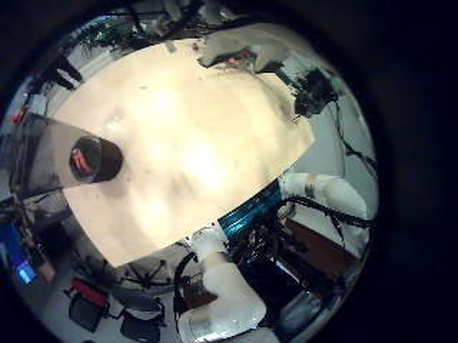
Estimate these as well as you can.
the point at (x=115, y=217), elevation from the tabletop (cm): 0.0
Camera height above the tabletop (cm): 29.7
